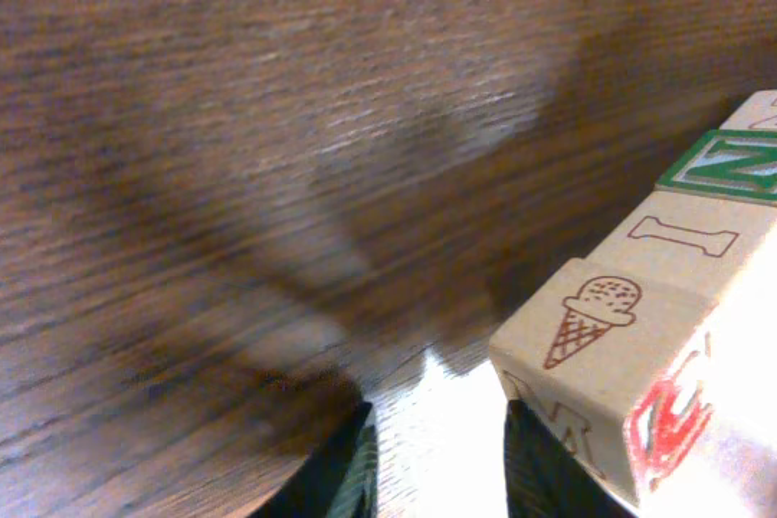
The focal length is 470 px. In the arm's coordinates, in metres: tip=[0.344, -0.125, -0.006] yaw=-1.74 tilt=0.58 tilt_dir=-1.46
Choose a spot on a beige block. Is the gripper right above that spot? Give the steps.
Beige block: at (597, 350)
Spot straight below the gripper: (419, 404)
Offset right in the picture ≈ 0.019 m
Offset up in the picture ≈ 0.021 m
Picture right, in the arm's axes = (cos(yaw), sin(yaw)) = (cos(-1.74), sin(-1.74)) = (-0.168, -0.986)
Picture up, in the arm's axes = (-sin(yaw), cos(yaw)) = (0.986, -0.168)
Move = offset right * picture right + offset up * picture up = 0.019 * (-0.168, -0.986) + 0.021 * (0.986, -0.168) = (0.018, -0.022) m
Goal = tip + move = (0.344, -0.125) + (0.018, -0.022) = (0.362, -0.147) m
Length of the move = sqrt(0.018^2 + (-0.022)^2) = 0.028 m
Lined up (within 0.02 m)? 0.028 >= 0.02, so no
